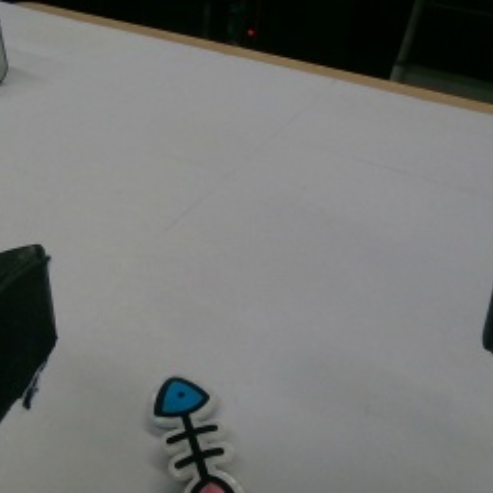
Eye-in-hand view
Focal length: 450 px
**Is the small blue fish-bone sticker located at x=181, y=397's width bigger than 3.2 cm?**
Nope

